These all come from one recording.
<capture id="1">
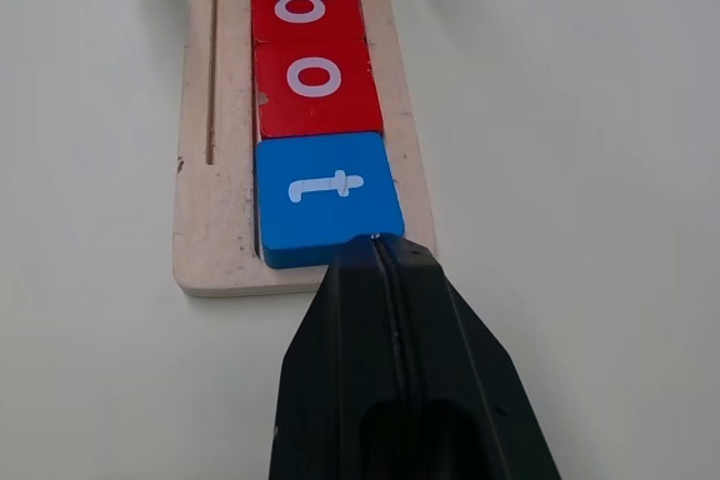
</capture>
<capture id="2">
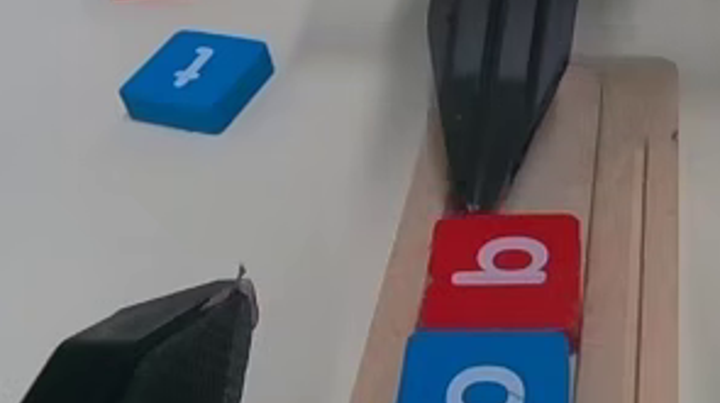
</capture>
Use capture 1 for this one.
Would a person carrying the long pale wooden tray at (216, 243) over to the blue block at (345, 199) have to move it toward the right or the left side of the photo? right
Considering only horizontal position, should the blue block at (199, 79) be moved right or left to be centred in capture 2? right
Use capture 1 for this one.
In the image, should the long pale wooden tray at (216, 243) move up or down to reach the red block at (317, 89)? up
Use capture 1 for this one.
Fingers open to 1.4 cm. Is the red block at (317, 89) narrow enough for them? no
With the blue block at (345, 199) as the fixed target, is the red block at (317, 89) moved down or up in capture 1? down
